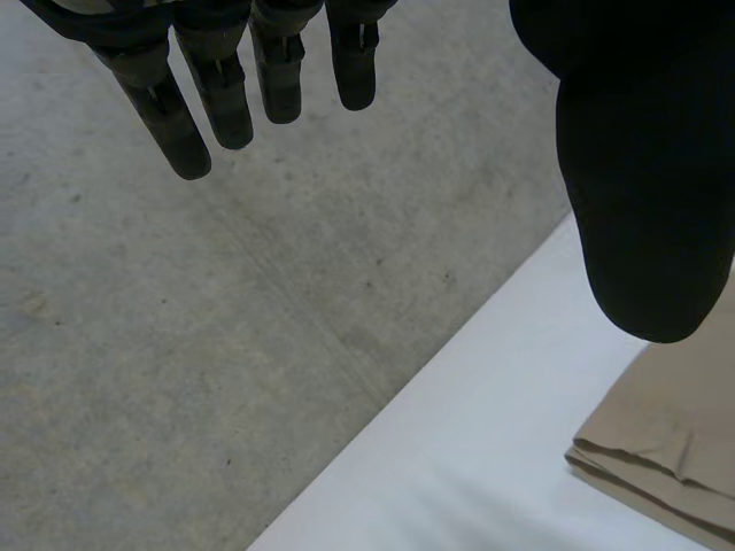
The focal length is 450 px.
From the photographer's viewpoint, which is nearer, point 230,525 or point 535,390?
point 535,390

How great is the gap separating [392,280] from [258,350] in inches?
8.90

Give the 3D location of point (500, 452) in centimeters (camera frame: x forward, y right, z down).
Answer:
(38.6, 11.3, 14.9)

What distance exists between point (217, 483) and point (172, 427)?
0.311ft

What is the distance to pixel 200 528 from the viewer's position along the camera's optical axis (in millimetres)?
575

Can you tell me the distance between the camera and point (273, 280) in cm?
64.5

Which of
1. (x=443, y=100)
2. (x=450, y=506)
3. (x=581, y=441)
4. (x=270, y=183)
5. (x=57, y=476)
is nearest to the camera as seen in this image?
(x=581, y=441)

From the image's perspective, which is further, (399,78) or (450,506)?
(399,78)

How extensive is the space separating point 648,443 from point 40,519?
634mm

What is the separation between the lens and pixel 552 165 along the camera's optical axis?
838 millimetres

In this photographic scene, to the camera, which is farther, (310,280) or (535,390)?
(310,280)

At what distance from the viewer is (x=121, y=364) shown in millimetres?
569

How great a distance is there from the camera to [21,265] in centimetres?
54.7

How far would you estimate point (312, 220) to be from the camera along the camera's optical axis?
0.675 metres

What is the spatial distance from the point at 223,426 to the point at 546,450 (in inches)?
16.53

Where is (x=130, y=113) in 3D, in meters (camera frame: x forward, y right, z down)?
(0.610, -0.325, -0.227)

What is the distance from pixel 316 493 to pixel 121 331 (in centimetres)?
32.7

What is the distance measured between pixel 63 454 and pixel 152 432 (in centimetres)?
9.8

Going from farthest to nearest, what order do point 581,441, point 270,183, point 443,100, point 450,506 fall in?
1. point 443,100
2. point 270,183
3. point 450,506
4. point 581,441

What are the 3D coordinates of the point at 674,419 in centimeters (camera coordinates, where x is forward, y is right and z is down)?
(28.7, 19.7, 9.0)

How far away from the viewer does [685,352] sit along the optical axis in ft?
1.078

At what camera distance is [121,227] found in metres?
0.589

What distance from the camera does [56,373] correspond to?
21.45 inches
